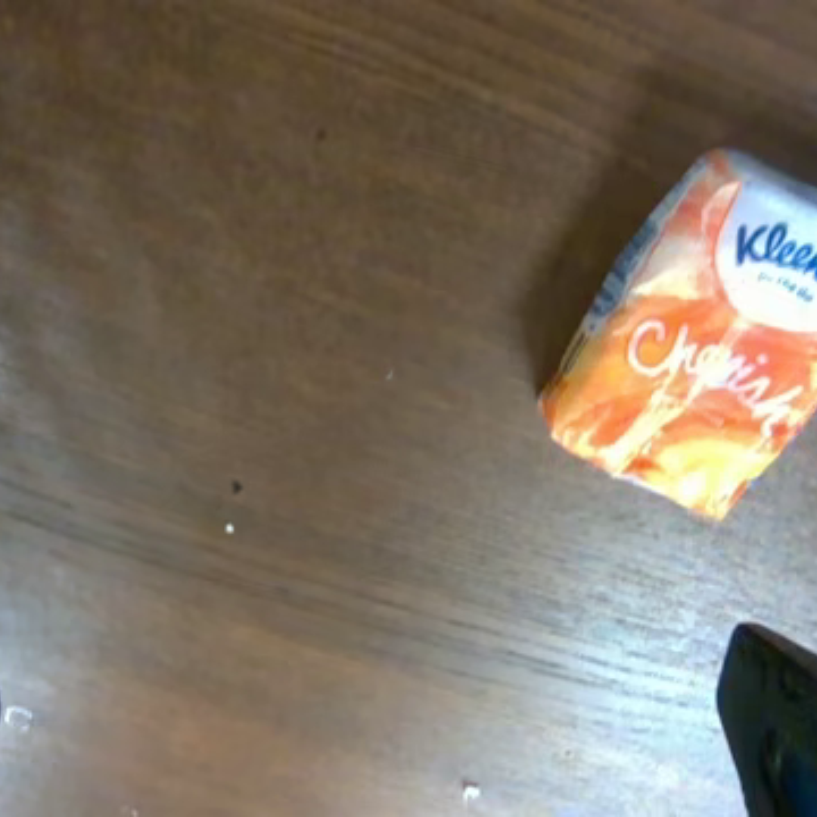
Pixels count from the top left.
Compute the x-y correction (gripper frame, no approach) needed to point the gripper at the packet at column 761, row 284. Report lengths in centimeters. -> 9 centimeters to the right / 3 centimeters up.
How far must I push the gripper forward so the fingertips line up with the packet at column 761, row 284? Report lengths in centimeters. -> About 8 centimeters.
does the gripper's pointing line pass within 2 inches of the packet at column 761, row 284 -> No.
